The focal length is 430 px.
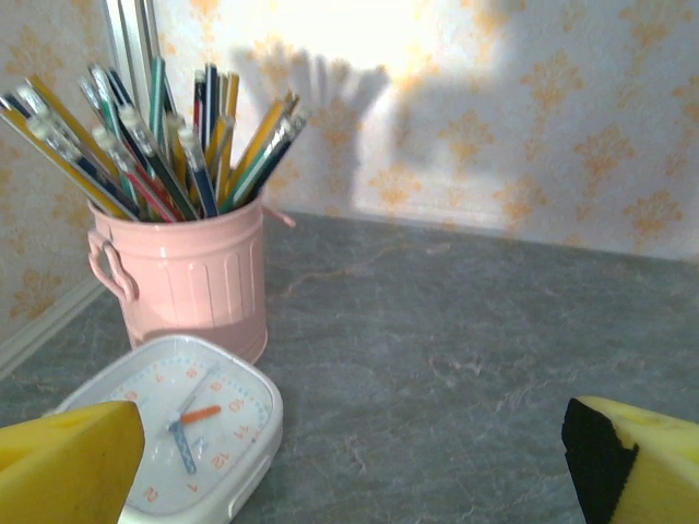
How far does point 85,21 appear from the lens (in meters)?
0.384

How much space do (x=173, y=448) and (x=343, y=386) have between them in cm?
11.3

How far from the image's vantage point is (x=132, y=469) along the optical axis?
0.306ft

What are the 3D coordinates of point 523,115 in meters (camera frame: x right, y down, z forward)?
(0.185, -0.152, 0.440)

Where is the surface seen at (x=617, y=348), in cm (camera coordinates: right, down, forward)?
(20.9, 6.6, 32.5)

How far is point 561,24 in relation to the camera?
1.302 ft

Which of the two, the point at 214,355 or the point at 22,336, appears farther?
the point at 22,336

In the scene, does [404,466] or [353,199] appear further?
[353,199]

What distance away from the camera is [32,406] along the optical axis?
24.9 cm

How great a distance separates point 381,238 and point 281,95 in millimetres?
190

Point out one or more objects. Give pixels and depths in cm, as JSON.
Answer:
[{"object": "white clock", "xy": [180, 431], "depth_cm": 20.2}, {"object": "pink pen cup", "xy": [187, 274], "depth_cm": 23.0}]

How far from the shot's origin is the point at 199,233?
8.64 inches

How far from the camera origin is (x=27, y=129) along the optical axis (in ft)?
0.595

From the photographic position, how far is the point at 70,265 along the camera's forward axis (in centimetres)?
40.1

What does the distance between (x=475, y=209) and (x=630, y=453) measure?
1.478 feet

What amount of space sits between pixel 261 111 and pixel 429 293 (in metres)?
0.276

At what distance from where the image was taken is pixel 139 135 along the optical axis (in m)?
0.166
